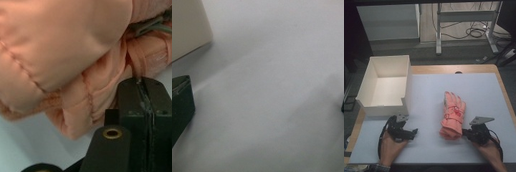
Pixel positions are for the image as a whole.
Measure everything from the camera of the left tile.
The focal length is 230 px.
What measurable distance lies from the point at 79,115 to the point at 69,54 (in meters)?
0.03

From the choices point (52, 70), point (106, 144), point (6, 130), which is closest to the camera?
point (106, 144)

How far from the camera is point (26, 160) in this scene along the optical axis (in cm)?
13.4

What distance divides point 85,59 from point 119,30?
0.02 metres

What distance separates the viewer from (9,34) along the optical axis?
3.06 inches

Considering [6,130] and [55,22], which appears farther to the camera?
[6,130]

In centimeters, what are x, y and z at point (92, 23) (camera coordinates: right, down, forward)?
(0.3, -2.3, 8.5)

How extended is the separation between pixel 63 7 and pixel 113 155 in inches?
1.98

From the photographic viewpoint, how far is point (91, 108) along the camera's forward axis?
0.324ft

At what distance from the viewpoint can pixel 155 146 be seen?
0.242ft

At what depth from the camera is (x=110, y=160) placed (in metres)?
0.06

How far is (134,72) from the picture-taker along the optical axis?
10.3 cm

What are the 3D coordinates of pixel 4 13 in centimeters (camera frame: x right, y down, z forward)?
(-2.6, -2.4, 7.8)

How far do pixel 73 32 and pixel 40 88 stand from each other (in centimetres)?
2.4

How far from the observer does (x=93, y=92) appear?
99 mm

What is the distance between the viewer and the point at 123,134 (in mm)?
67

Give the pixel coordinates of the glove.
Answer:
(55,25)

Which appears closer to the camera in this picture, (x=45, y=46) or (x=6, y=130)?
(x=45, y=46)
